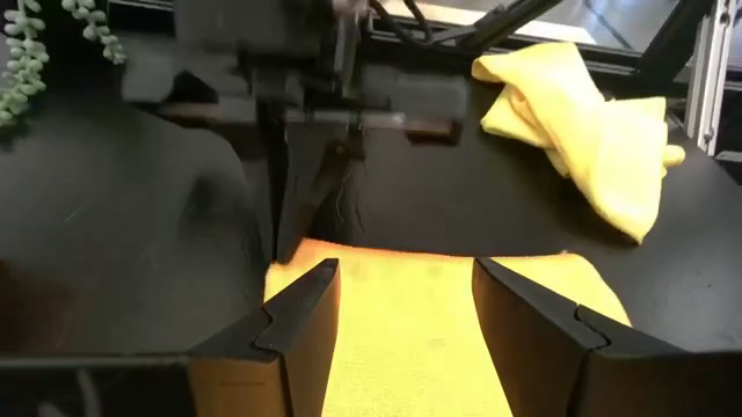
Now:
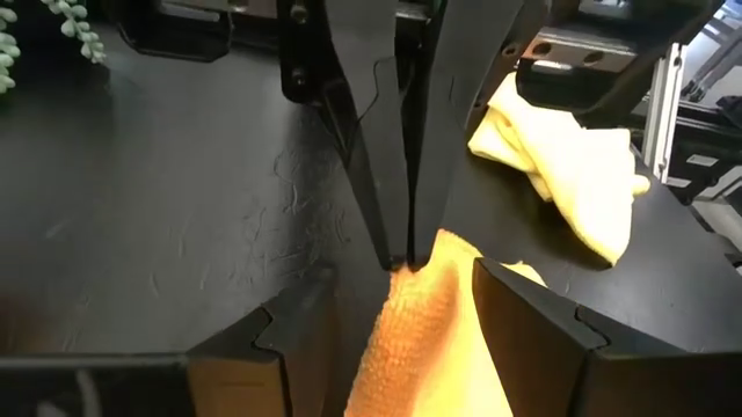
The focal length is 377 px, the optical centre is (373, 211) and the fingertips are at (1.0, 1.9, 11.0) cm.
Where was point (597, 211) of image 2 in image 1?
[620, 186]
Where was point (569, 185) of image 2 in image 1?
[588, 160]
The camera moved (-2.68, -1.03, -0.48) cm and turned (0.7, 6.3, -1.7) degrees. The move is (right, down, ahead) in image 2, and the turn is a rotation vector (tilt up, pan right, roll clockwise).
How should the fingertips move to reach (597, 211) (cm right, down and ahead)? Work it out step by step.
In image 1: (620, 186)
Lens distortion: small
Without the rotation = (620, 186) rotated by (-0.7, -6.3, 1.7) degrees = (565, 198)
Shift in x = 565 - 597 = -32 px
Pixels from centre = 565 - 373 = 192 px
Depth = (focal length × move right - pixels from centre × move ahead) / shift = (377 × (-2.68) - 192 × (-0.48)) / (-32) = (-1010.36 - (-92.16)) / (-32) = -918.2 / (-32) = 28.7 cm
Right of the camera = (x - centre x) × depth / focal length = (597 - 373) × 28.7 / 377 = 17.1 cm
Down from the camera = (y - centre y) × depth / focal length = (211 - 211) × 28.7 / 377 = 0.0 cm
Offset = (right, down, depth) - fingertips = (17.1, 0.0, 28.7) - (1.0, 1.9, 11.0) = (16.1, -1.9, 17.7) cm
If I closed now, would that point be between the fingertips? no
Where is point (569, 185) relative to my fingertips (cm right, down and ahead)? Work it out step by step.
In image 1: (588, 160)
Lens distortion: small
Without the rotation = (588, 160) rotated by (-0.7, -6.3, 1.7) degrees = (537, 173)
Shift in x = 537 - 569 = -32 px
Pixels from centre = 537 - 373 = 164 px
Depth = (focal length × move right - pixels from centre × move ahead) / shift = (377 × (-2.68) - 164 × (-0.48)) / (-32) = (-1010.36 - (-78.72)) / (-32) = -931.64 / (-32) = 29.1 cm
Right of the camera ≈ 15.3 cm
Down from the camera ≈ -2.0 cm
Offset = (right, down, depth) - fingertips = (15.3, -2.0, 29.1) - (1.0, 1.9, 11.0) = (14.3, -3.9, 18.1) cm
If I closed now, would that point be between the fingertips? no
